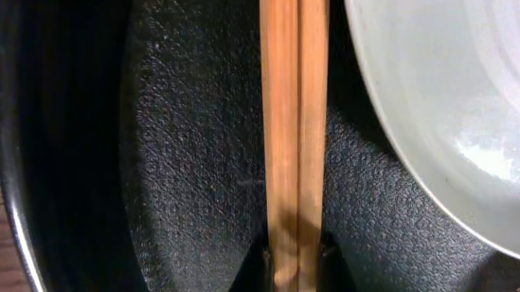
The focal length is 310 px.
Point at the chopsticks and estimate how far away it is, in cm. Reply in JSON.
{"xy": [295, 140], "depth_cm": 8.0}
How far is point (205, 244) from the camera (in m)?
0.097
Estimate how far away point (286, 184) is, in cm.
8.2
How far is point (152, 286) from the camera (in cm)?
9.9
